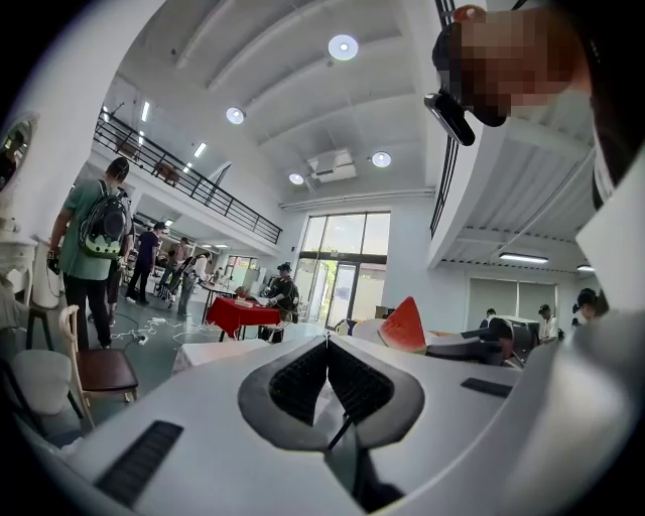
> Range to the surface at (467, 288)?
3223 mm
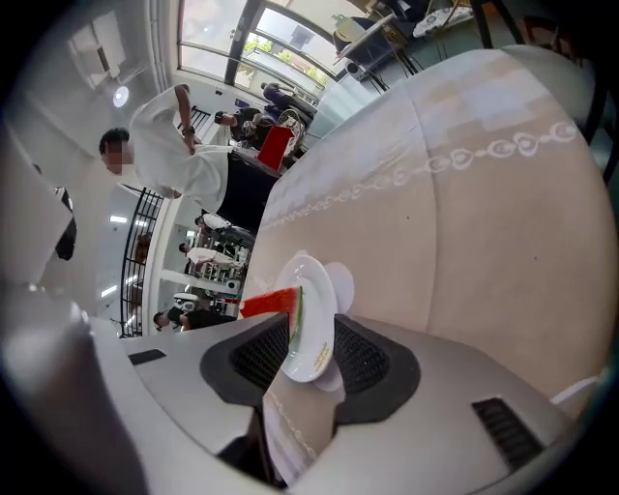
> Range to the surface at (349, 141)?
184 mm
